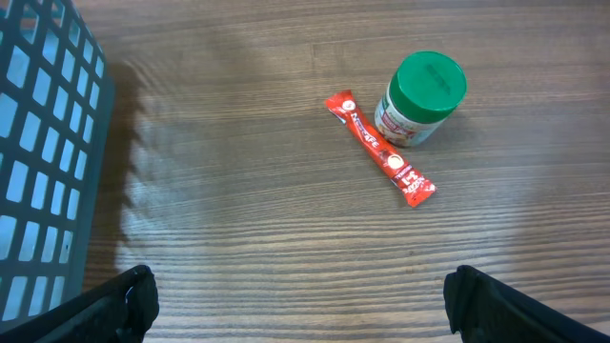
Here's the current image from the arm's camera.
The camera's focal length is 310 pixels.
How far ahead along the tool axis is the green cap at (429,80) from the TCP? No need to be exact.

Something like 22 centimeters.

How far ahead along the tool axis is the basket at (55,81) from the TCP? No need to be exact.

Something like 18 centimeters.

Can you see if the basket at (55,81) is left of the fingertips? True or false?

True.

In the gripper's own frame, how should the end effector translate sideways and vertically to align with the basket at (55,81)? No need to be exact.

It's 20 centimeters to the left and 3 centimeters up in the gripper's frame.

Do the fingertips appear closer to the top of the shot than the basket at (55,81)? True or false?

False.

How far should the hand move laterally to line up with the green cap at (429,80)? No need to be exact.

From here, 11 centimeters to the right.

